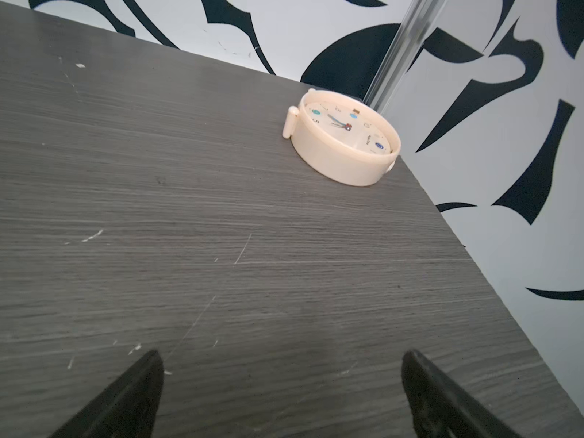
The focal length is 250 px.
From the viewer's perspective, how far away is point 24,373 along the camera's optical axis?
10.6 centimetres

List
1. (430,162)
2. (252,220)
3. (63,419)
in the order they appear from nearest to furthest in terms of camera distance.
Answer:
(63,419) < (252,220) < (430,162)

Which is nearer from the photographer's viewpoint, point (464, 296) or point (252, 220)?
point (252, 220)

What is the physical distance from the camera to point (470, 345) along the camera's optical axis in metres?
0.19

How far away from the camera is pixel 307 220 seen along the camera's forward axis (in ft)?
0.71

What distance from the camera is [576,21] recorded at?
0.779 ft

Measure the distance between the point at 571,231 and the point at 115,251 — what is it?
0.38 meters

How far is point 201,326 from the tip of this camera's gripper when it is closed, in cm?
6.6

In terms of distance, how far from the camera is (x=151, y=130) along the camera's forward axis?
0.743 ft

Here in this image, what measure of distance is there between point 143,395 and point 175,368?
0.164 ft

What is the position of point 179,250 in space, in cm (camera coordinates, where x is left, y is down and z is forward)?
(7.5, 2.0, 16.1)

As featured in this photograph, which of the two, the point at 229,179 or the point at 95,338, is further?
the point at 229,179

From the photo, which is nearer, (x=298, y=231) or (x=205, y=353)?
(x=205, y=353)

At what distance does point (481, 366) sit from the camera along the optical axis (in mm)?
180

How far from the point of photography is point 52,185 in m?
0.16

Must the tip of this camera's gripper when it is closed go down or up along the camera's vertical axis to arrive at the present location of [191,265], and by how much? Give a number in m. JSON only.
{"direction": "up", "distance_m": 0.022}

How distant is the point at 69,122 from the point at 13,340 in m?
0.17

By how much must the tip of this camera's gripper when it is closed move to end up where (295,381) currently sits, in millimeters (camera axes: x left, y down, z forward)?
(-4, 34, 42)

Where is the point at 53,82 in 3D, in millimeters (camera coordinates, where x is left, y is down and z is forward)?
(227, -122, 229)

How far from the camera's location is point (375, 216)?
0.25 m

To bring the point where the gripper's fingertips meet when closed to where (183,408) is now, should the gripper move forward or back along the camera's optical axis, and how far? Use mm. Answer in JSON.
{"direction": "forward", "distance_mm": 21}

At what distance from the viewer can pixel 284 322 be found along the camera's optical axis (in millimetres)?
154

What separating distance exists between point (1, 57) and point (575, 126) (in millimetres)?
551

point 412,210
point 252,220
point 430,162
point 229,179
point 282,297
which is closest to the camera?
point 282,297

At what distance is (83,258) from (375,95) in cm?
49.5

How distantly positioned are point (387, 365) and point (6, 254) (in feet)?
0.75

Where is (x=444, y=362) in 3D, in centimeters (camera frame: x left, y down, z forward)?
(-10.6, 9.4, 17.1)
